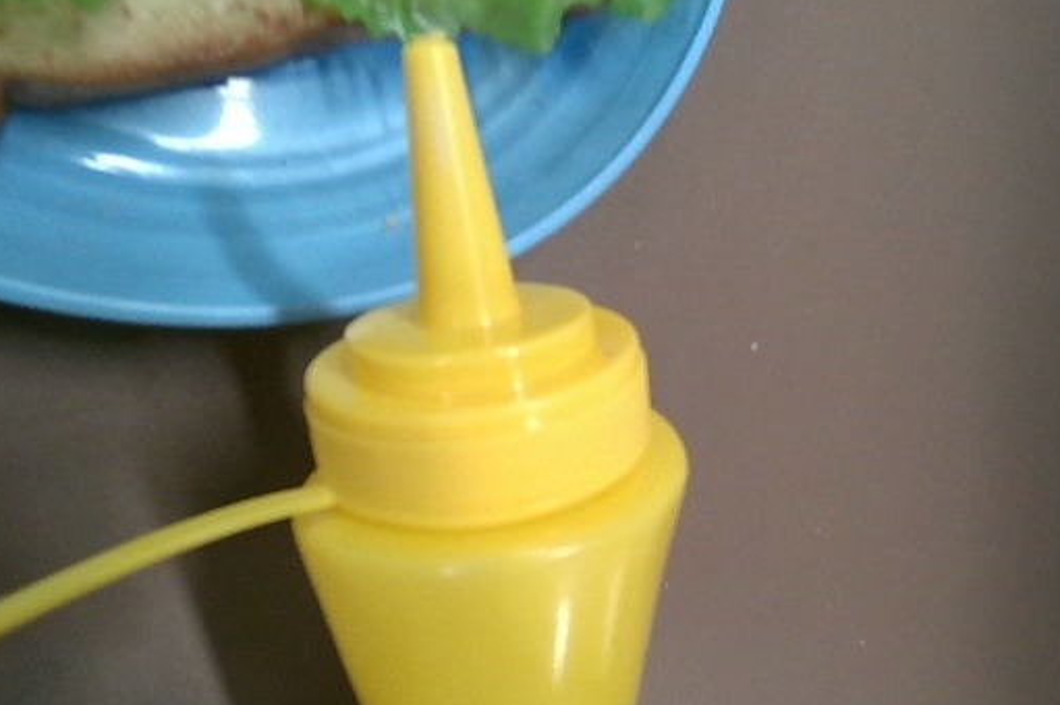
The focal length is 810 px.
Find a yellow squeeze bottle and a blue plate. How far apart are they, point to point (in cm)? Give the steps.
Yellow squeeze bottle: pixel (505, 475), depth: about 8.0 cm
Blue plate: pixel (237, 202), depth: about 13.3 cm
Offset in the image plane: about 6.8 cm
Depth offset = 13.3 - 8.0 = 5.3 cm
Distance = sqrt(offset in the image plane^2 + depth offset^2) = sqrt(6.8^2 + 5.3^2) = 8.6 cm
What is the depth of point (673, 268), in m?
0.197
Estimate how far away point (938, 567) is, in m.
0.281
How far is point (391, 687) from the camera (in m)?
0.087
